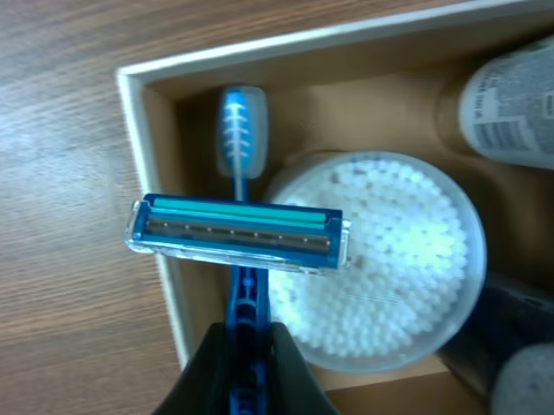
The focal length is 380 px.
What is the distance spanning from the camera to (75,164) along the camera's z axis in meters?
0.20

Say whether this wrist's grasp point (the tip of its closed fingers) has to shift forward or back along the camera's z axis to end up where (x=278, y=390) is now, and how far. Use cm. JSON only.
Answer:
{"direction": "back", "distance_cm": 3.3}

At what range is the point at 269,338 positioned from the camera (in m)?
0.08

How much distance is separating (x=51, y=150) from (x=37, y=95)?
0.099 feet

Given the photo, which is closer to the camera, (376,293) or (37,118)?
(376,293)

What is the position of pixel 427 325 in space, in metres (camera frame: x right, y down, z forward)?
(0.054, 0.043, 0.139)

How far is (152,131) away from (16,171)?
0.14 metres

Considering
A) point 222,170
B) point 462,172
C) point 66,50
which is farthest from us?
point 462,172

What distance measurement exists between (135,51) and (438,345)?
0.639 ft

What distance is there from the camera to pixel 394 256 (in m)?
0.13

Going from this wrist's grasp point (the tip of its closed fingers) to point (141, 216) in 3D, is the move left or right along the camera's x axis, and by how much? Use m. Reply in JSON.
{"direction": "left", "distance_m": 0.024}

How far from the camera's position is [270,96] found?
7.85 inches

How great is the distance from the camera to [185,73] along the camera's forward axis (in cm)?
10.2

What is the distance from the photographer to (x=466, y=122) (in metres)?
0.17

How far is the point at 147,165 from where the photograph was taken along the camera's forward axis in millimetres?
102

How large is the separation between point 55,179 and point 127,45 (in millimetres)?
83

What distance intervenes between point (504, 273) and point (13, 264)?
28.7 cm

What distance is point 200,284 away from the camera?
5.17 inches

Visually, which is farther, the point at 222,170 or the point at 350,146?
the point at 350,146

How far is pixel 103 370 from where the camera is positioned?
0.733ft

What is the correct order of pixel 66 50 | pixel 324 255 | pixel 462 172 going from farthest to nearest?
1. pixel 462 172
2. pixel 66 50
3. pixel 324 255

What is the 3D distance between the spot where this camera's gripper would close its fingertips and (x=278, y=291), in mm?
39

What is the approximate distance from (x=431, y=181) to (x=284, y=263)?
0.08 m

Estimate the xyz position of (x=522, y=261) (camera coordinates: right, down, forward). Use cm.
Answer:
(14.1, 3.1, 22.5)

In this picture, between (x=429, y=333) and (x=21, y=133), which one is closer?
(x=429, y=333)

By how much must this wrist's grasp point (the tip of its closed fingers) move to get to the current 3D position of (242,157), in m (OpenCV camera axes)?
(-0.004, -0.050, 0.027)

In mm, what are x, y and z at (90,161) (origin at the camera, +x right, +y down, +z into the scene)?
(-103, -25, 201)
